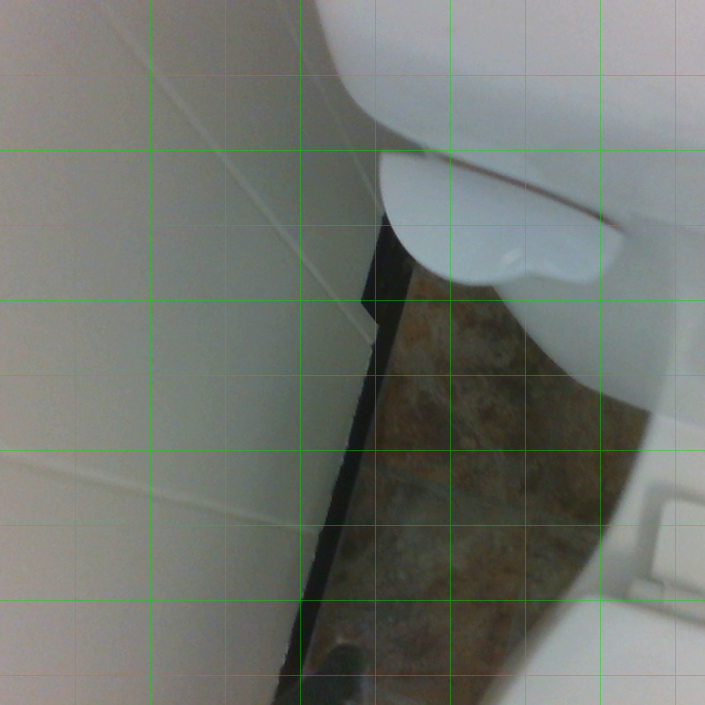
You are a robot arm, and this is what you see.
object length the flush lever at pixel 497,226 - 0.068 m
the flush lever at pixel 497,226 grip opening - 0.031 m
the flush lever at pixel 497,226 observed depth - 0.253 m
